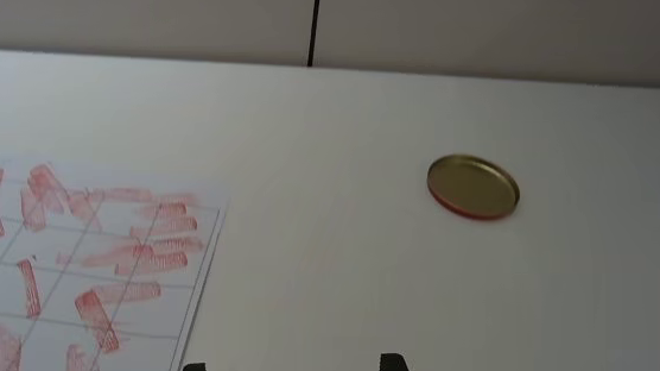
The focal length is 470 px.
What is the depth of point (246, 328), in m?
0.251
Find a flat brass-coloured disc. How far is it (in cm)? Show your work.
Position in the image: (474, 187)
Endpoints: (427, 172), (517, 202)
Apparent size = √((517 - 427)² + (202 - 172)²) = 95 px
Actual size ≈ 6.5 cm
Distance from the camera = focal length · actual size / apparent size = 470 · 6.5 / 95 = 32.2 cm
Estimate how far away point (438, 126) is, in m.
0.385
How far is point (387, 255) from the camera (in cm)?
29.1
